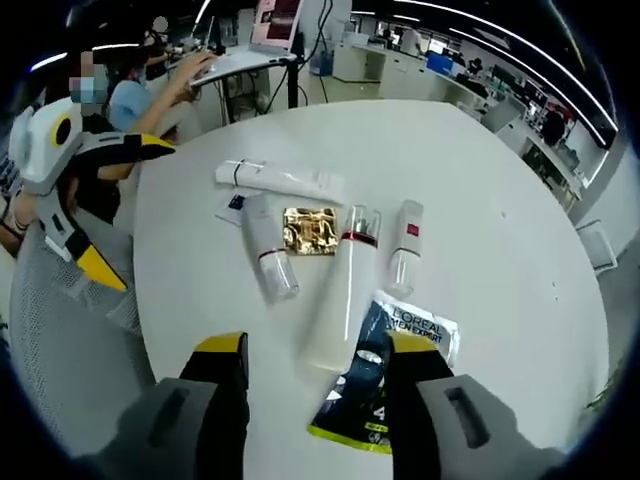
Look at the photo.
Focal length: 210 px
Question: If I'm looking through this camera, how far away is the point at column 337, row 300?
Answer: 0.168 m

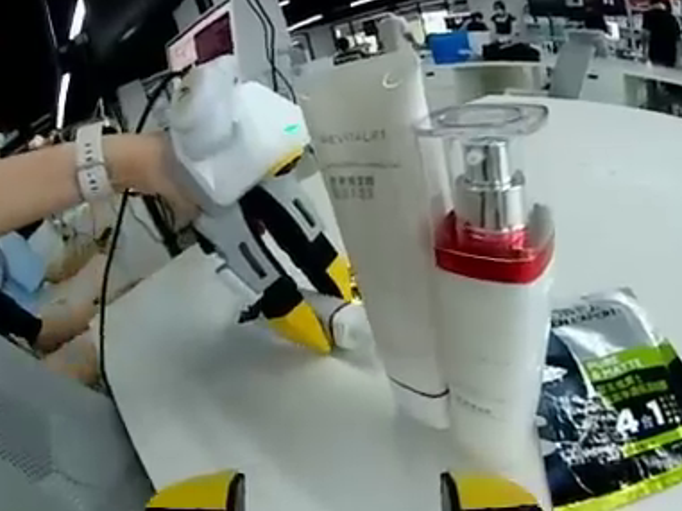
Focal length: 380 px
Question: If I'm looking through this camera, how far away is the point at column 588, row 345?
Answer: 0.205 m

